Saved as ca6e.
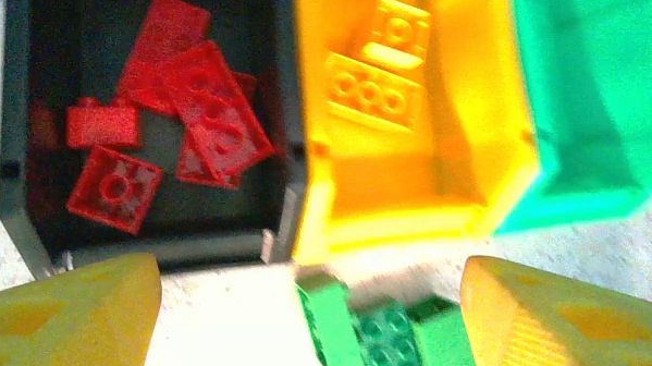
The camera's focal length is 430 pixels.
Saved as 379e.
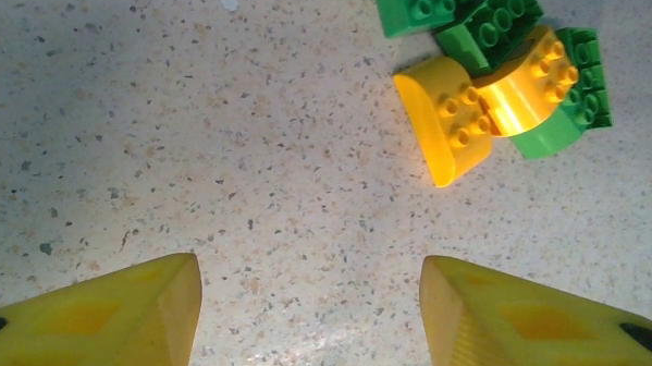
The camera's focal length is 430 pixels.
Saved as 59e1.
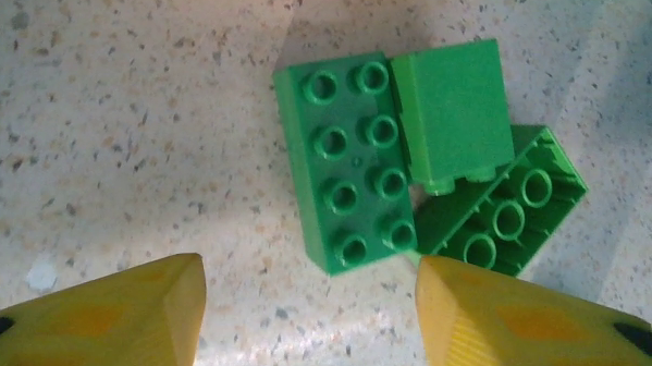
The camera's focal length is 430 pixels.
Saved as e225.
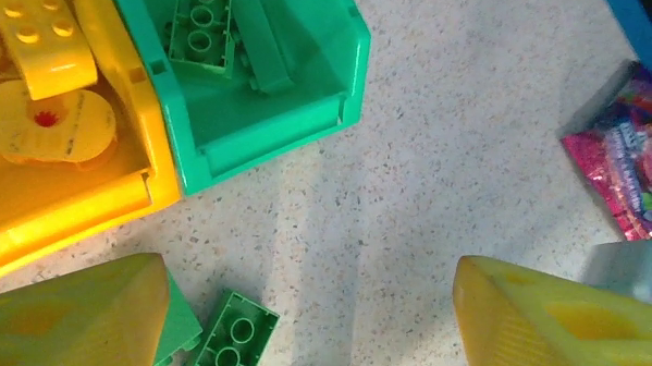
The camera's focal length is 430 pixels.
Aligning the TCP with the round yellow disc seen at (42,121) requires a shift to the left.
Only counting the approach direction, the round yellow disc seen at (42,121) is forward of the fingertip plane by 12 centimeters.
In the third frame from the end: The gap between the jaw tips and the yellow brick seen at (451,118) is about 14 centimeters.
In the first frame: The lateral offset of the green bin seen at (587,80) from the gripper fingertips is 20 centimeters to the right.
